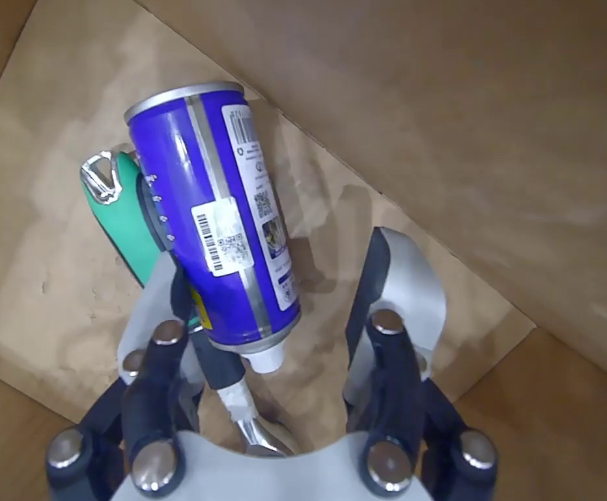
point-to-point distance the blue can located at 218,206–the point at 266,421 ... 134 millimetres
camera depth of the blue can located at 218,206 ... 108 millimetres
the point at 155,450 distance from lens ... 64 millimetres
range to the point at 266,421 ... 182 millimetres
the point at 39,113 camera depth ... 134 millimetres
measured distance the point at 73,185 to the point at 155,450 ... 136 millimetres
